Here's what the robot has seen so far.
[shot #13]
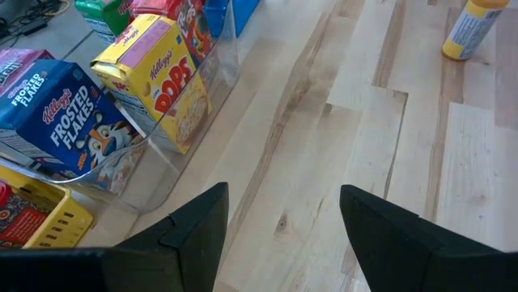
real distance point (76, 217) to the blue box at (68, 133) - 8.8 centimetres
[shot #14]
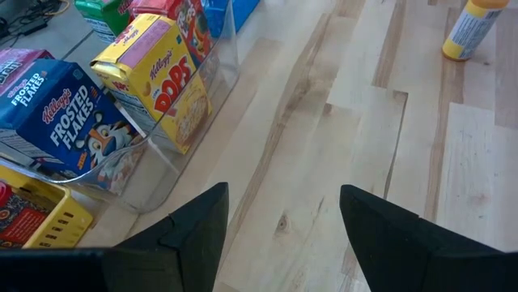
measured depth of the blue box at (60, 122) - 20.9 centimetres
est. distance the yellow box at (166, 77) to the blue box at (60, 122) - 9.1 centimetres
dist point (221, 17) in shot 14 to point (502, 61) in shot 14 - 36.1 centimetres
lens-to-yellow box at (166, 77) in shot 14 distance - 23.6 centimetres
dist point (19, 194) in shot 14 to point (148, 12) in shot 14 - 19.5 centimetres
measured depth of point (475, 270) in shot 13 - 4.7 centimetres
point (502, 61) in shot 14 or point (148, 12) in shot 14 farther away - point (502, 61) in shot 14
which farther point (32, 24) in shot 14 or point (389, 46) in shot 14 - point (32, 24) in shot 14
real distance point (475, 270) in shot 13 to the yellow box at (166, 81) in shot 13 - 24.2 centimetres
